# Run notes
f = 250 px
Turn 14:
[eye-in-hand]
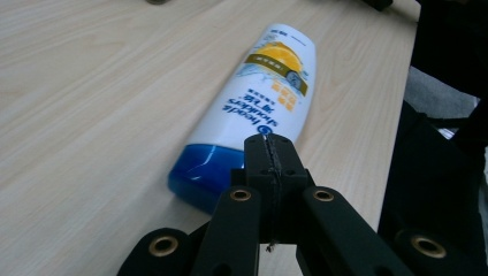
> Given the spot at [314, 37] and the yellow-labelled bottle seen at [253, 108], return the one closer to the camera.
The yellow-labelled bottle seen at [253, 108].
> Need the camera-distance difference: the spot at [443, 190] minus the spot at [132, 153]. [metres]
About 0.136 m.
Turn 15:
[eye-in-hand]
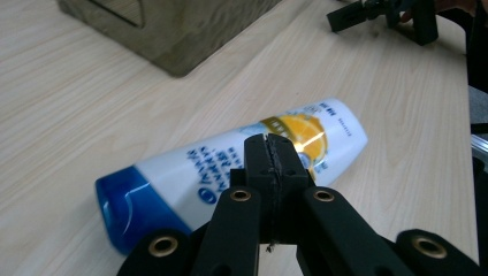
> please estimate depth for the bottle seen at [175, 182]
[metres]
About 0.126 m.
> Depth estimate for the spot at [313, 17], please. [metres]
About 0.324 m.
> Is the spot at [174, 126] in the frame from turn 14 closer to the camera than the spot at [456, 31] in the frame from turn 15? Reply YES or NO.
YES.
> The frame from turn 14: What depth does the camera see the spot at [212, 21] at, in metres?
About 0.256 m.
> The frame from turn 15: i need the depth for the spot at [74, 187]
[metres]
About 0.149 m.
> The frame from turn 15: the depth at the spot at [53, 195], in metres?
About 0.145 m.
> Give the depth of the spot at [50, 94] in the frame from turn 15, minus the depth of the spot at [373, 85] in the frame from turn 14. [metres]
-0.078 m.
